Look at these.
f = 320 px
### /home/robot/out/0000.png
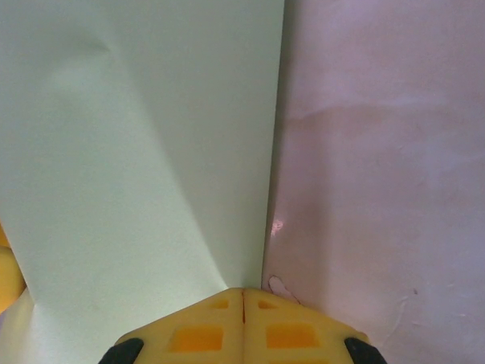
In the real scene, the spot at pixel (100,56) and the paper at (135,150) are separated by 1.1 inches, point to point.
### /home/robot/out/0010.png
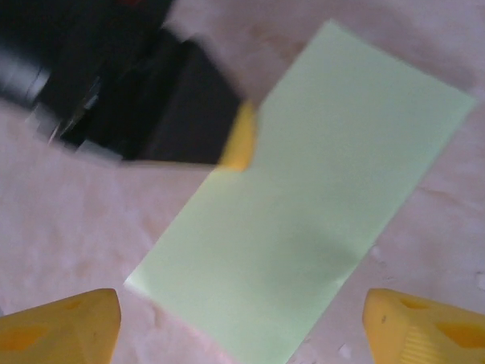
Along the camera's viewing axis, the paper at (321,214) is 7.3 inches out.
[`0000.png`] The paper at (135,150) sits 3.8 inches from the camera.
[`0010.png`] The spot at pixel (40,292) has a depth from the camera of 8.8 inches.
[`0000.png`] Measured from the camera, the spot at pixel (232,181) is 3.2 inches away.
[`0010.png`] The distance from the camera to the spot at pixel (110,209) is 8.9 inches.
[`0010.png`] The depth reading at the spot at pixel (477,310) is 6.1 inches.
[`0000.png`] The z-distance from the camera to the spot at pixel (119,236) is 4.4 inches.
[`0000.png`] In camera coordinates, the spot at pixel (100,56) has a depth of 3.6 inches.
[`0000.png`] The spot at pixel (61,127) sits 4.4 inches from the camera.
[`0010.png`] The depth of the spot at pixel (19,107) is 4.3 inches.
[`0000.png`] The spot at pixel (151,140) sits 3.6 inches from the camera.
